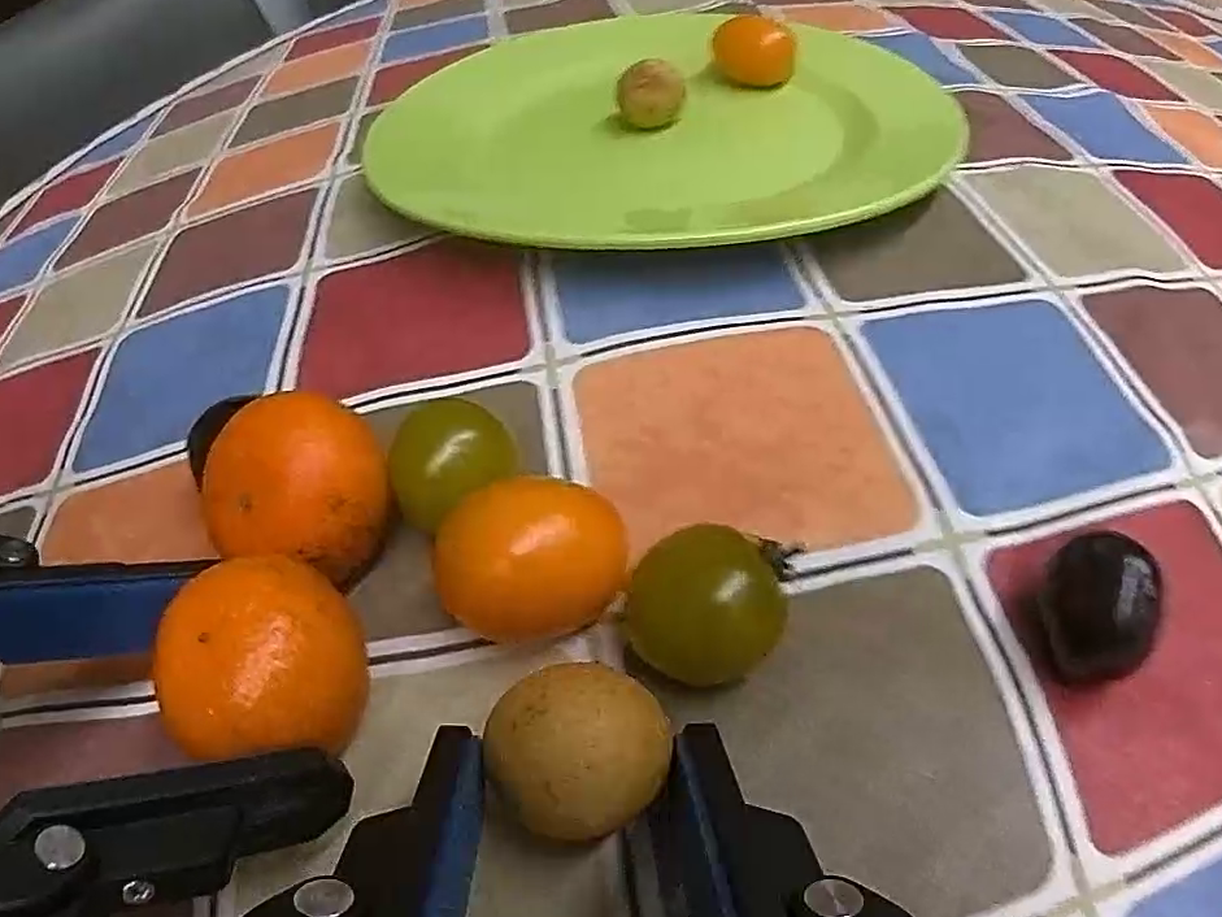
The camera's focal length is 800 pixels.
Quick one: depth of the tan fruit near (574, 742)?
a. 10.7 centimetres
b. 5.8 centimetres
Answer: a
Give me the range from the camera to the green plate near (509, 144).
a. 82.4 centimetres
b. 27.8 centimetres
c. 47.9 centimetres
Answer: b
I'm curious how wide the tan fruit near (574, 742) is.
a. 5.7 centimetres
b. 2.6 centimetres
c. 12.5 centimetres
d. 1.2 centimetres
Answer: b
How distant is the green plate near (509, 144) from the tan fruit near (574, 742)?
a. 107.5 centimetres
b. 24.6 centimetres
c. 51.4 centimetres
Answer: b
